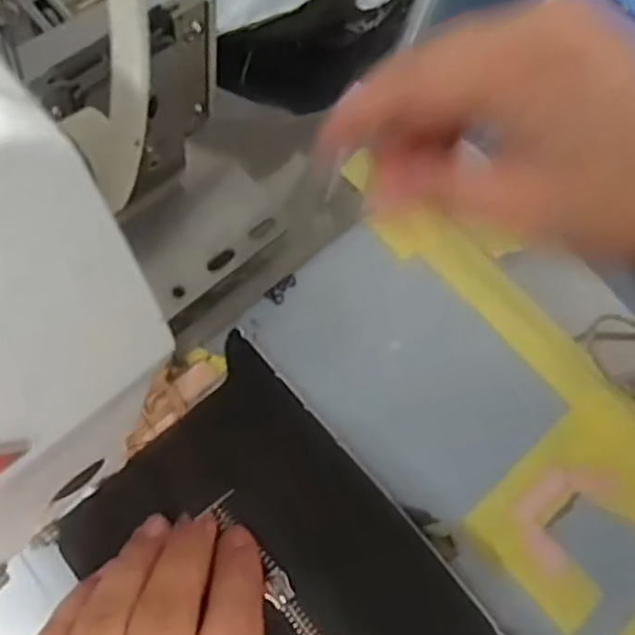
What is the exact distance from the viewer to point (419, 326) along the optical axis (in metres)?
0.341

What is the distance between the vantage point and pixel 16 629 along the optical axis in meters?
0.282

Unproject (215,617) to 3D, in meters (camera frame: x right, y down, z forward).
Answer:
(-0.035, 0.100, 0.243)

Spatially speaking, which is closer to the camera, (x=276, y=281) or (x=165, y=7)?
(x=165, y=7)

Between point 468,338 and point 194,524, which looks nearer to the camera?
point 194,524

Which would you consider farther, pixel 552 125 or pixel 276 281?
pixel 276 281

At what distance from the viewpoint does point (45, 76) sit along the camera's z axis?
233 mm

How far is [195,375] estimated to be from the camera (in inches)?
12.51

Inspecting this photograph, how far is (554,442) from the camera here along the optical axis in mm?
336

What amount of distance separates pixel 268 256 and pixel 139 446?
10.7 cm

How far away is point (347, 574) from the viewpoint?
0.295 meters

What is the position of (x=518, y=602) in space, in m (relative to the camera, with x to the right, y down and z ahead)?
(0.081, 0.116, 0.308)

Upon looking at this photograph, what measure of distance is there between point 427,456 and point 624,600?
0.317 feet

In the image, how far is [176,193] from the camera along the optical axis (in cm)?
33.0

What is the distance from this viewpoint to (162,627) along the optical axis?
0.240 metres

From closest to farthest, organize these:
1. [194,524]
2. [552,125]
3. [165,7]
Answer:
[552,125] < [165,7] < [194,524]

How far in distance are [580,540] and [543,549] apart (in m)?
0.017

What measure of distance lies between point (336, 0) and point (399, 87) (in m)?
0.144

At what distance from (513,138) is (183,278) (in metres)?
0.156

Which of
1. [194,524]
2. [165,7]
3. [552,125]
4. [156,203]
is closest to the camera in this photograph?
[552,125]

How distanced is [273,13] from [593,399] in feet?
0.801

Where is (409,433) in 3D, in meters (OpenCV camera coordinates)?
(0.040, 0.051, 0.323)

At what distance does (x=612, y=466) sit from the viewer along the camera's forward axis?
1.101ft
